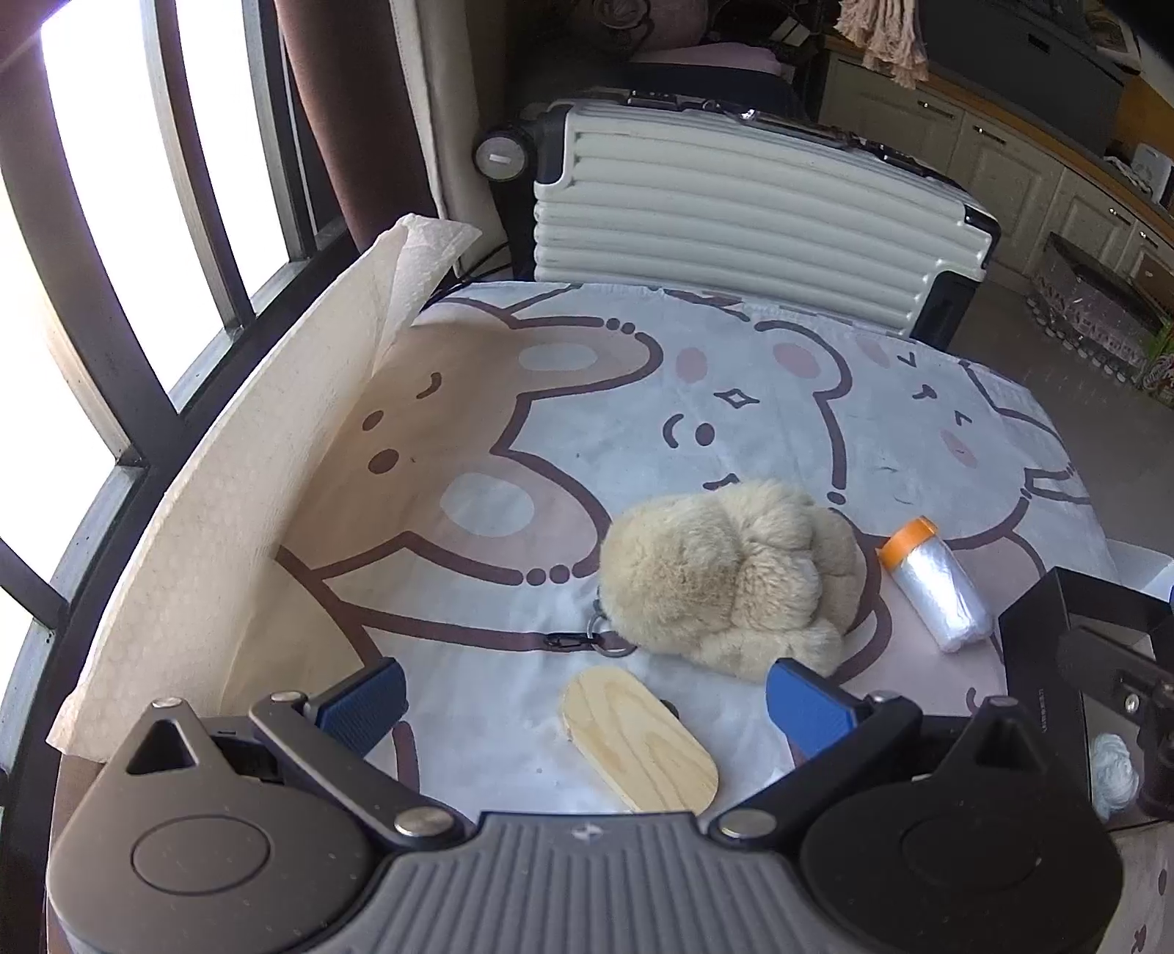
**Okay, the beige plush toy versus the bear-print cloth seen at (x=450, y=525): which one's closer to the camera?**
beige plush toy

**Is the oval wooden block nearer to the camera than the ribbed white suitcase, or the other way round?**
oval wooden block

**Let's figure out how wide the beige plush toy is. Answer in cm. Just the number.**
9.9

